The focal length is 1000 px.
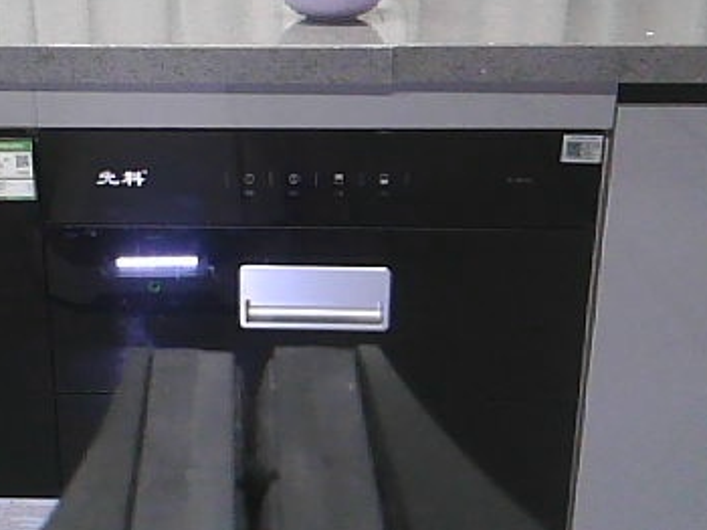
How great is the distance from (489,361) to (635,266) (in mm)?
187

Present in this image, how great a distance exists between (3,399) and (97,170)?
0.299 meters

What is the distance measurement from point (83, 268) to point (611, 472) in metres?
0.644

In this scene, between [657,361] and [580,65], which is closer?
[580,65]

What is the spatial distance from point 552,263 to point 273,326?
308mm

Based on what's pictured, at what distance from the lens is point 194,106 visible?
1.010 m

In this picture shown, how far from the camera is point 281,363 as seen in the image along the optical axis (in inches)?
4.41

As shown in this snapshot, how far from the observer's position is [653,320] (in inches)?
45.04

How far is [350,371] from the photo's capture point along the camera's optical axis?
0.107 m

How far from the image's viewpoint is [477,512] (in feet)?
0.281

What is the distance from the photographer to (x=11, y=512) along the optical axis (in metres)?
1.198

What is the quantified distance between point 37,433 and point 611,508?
0.669m

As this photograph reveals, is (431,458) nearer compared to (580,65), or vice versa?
(431,458)

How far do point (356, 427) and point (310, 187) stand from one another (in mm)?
965

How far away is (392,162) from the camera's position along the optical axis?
3.450 ft

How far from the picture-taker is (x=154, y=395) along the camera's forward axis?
10.0cm

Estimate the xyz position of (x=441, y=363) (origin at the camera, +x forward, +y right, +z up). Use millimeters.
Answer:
(1153, 96, -108)

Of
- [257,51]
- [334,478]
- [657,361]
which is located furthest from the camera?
[657,361]

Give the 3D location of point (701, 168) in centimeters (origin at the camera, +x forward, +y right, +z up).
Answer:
(107.4, 35.5, 10.1)

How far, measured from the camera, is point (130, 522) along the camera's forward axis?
0.083 meters

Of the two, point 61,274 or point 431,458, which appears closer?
point 431,458

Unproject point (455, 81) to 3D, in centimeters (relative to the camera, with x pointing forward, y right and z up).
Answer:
(101.4, 10.3, 18.4)

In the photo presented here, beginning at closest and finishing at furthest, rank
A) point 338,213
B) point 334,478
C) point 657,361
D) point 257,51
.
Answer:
point 334,478 → point 257,51 → point 338,213 → point 657,361
